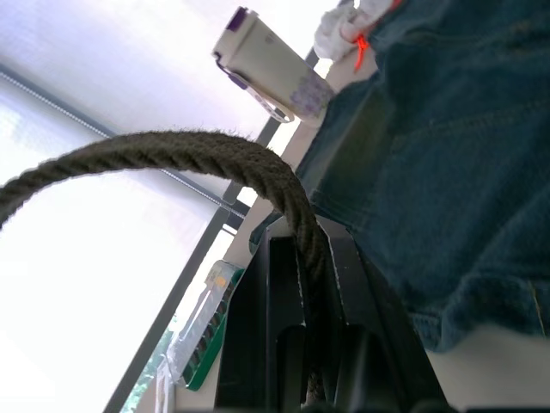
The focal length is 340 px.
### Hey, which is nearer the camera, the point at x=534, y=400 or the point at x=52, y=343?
The point at x=534, y=400 is closer to the camera.

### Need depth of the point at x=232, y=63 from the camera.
Its depth is about 47.0 centimeters.

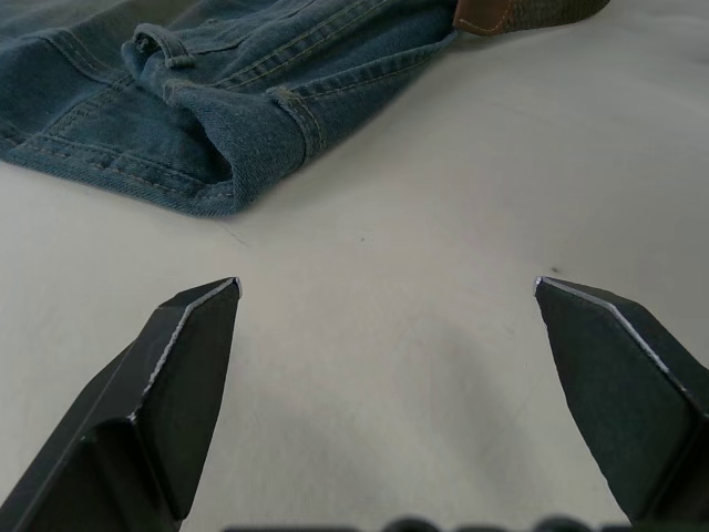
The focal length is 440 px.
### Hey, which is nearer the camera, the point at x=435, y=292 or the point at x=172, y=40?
The point at x=435, y=292 is closer to the camera.

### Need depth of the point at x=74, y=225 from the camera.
Its depth is about 17.3 centimeters.

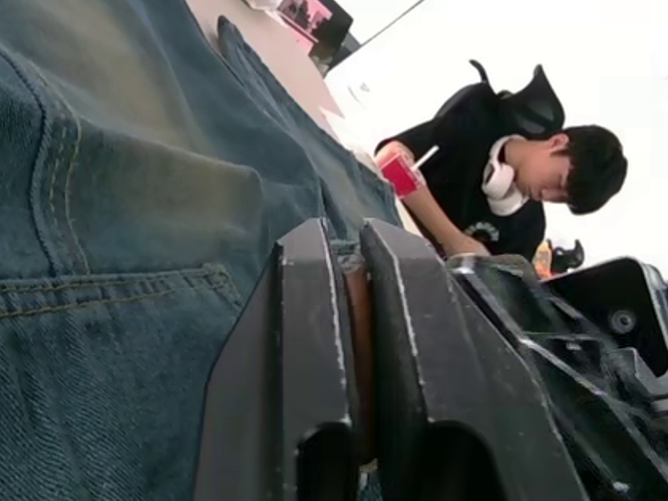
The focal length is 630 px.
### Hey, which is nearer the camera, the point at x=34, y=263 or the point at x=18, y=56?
The point at x=34, y=263 is closer to the camera.

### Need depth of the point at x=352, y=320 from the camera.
Its depth is about 8.0 centimeters.

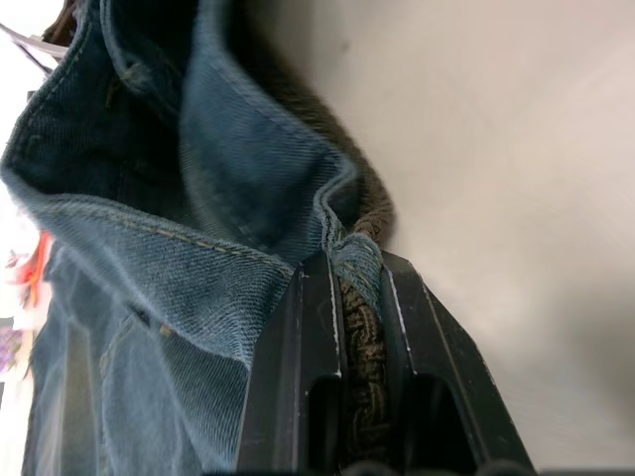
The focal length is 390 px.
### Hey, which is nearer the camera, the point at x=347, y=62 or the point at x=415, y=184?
The point at x=415, y=184 is closer to the camera.

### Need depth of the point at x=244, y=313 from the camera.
Its depth is about 8.9 centimeters.

